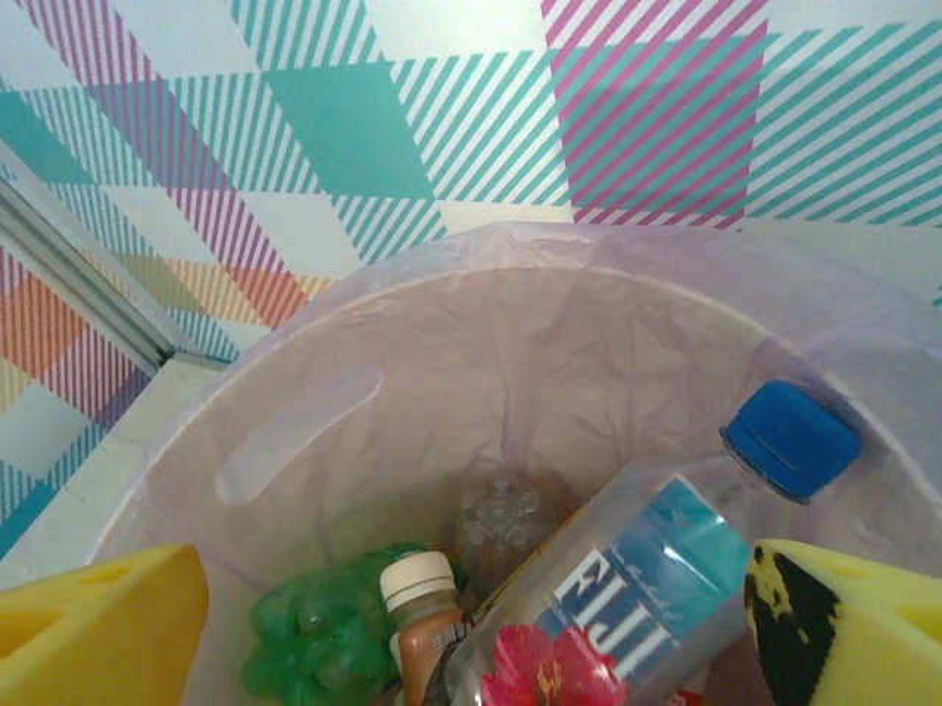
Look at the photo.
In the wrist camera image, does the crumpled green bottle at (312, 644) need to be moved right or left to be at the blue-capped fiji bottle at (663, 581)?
Right
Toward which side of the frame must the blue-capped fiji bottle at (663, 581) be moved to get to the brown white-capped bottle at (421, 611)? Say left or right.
Left
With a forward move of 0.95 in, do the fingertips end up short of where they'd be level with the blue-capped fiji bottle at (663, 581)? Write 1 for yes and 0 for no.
1
